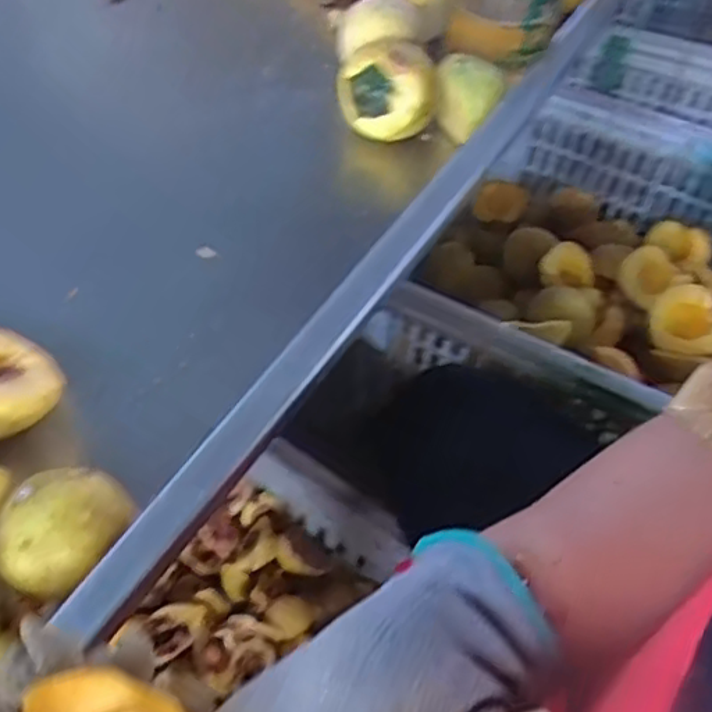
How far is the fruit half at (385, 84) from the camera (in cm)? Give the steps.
Opposite edges: (386, 38), (386, 143)
True size ≈ 7.7 cm
Size in pixels = 143 − 38 = 105 px
Focal length ≈ 780 px
Distance from the camera = focal length × true size ÷ size in pixels = 780 × 7.7 ÷ 105 = 57.2 cm
